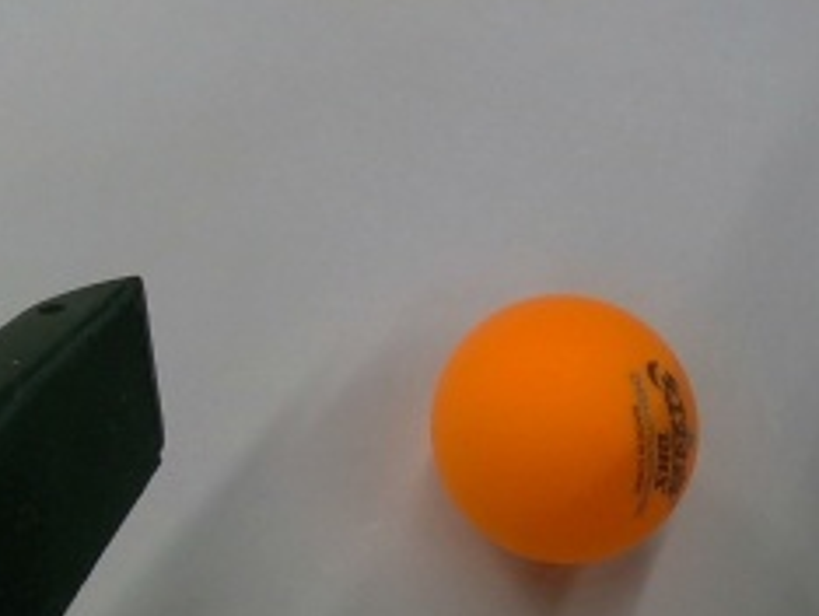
- The orange table tennis ball — how wide is it in reality (centimetres)? Tell me briefly.
- Approximately 3.6 cm.
- Depth reading at the orange table tennis ball (centimetres)? Tell me briefly.
- Close to 10.1 cm.
